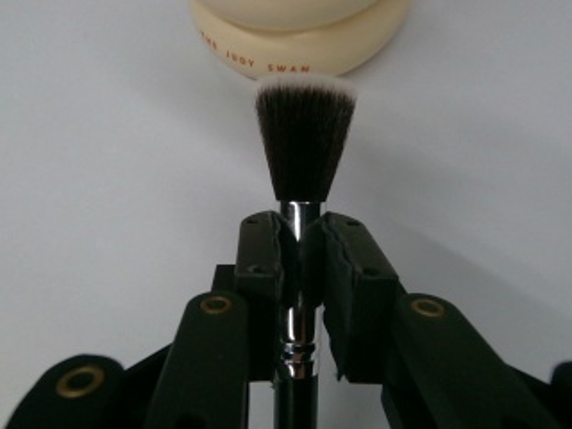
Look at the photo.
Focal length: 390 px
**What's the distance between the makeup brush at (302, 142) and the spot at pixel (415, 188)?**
approx. 9.5 cm

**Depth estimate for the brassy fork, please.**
This image doesn't seem to have a brassy fork in it.

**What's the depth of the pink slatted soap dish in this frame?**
I can't see the pink slatted soap dish here.

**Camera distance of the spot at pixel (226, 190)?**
approx. 16.7 cm

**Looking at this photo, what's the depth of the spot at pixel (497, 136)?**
approx. 16.1 cm

